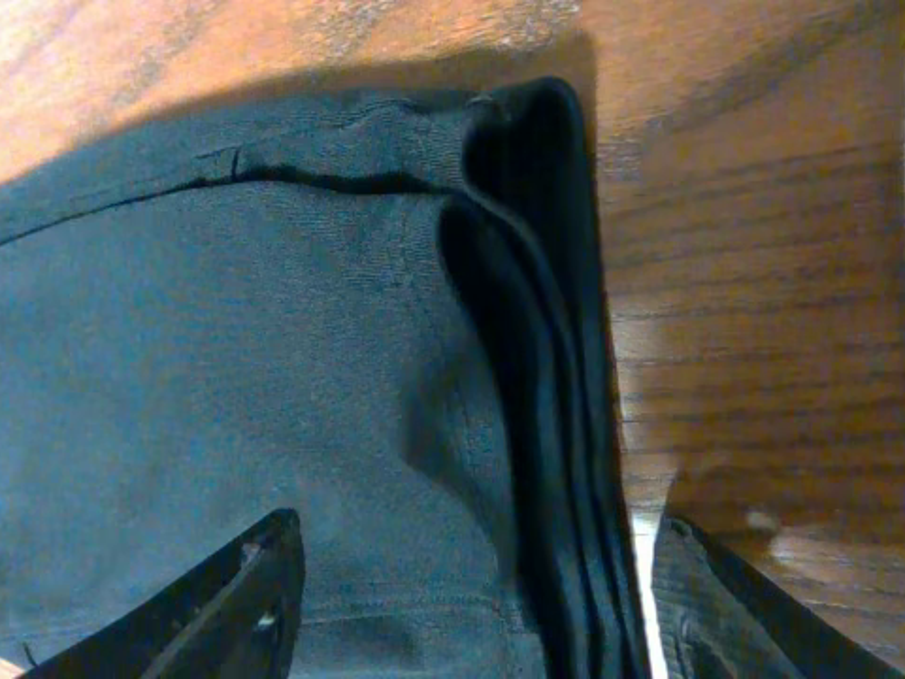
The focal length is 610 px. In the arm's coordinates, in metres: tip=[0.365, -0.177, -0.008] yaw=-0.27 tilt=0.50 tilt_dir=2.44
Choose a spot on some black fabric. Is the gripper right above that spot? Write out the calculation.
Black fabric: at (255, 317)
Where the gripper would land: (510, 533)
Error right in the image ≈ -0.058 m
Error up in the image ≈ 0.031 m
Image right, in the arm's axes = (cos(yaw), sin(yaw)) = (cos(-0.27), sin(-0.27)) = (0.964, -0.267)
Image up, in the arm's axes = (-sin(yaw), cos(yaw)) = (0.267, 0.964)
Move = error right * image right + error up * image up = -0.058 * (0.964, -0.267) + 0.031 * (0.267, 0.964) = (-0.048, 0.045) m
New position = tip + move = (0.365, -0.177) + (-0.048, 0.045) = (0.317, -0.132) m
Length of the move = sqrt((-0.048)^2 + 0.045^2) = 0.066 m
Lined up (within 0.02 m)? 0.066 >= 0.02, so no
